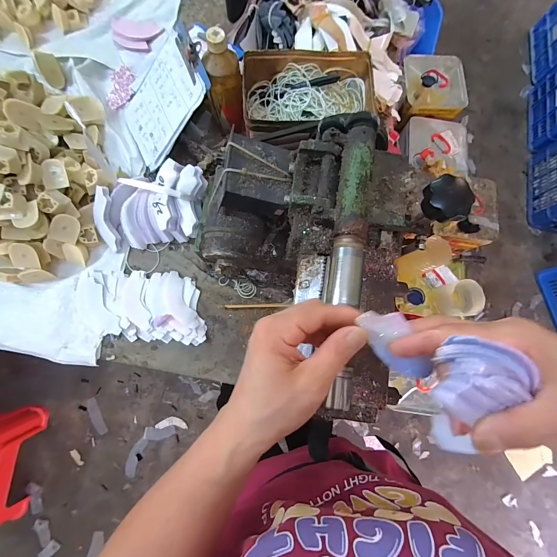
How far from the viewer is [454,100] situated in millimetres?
1045

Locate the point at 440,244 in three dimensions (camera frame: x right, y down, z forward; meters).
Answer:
(0.456, -0.096, 0.762)

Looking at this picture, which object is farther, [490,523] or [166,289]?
[490,523]

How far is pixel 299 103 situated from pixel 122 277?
0.46 m

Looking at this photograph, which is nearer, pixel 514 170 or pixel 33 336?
pixel 33 336

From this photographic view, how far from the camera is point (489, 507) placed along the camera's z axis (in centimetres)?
114.6

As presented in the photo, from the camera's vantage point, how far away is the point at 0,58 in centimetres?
59.1

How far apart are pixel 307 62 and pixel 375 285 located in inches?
17.25

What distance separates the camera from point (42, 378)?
116.0cm

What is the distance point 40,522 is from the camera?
3.354 feet

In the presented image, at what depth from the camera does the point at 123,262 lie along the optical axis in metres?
0.53

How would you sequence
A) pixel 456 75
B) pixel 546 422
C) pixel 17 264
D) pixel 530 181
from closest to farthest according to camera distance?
1. pixel 546 422
2. pixel 17 264
3. pixel 456 75
4. pixel 530 181

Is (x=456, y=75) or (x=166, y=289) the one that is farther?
(x=456, y=75)

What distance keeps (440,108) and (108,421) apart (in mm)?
1849

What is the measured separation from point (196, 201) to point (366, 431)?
3.795 feet

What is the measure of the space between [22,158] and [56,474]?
1.30m

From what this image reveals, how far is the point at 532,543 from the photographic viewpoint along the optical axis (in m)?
1.11

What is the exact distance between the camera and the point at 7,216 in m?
0.46

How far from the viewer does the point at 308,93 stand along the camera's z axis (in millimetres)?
478

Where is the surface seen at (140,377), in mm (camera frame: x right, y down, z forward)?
(-584, 418, 1147)

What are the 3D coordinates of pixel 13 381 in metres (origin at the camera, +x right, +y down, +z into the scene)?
(-1.123, 0.438, 1.145)

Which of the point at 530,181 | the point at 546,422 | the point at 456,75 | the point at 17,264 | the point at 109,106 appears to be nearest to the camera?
the point at 546,422

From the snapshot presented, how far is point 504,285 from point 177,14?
5.497ft
